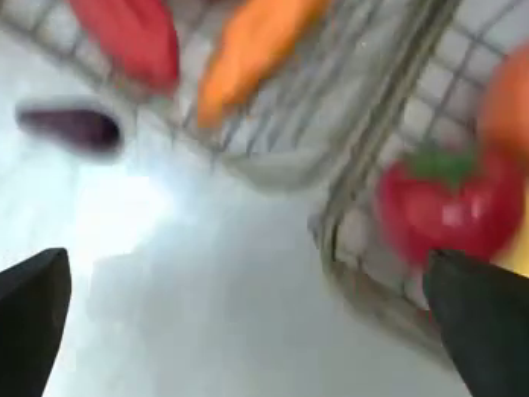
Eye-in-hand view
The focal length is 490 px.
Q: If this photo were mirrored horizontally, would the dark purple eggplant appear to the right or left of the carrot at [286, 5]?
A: right
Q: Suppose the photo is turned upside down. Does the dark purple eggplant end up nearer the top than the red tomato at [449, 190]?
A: no
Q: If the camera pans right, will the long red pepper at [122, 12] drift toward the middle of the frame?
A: no
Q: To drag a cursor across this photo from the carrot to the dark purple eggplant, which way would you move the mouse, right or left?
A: left
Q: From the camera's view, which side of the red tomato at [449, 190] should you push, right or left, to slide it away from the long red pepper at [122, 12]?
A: left
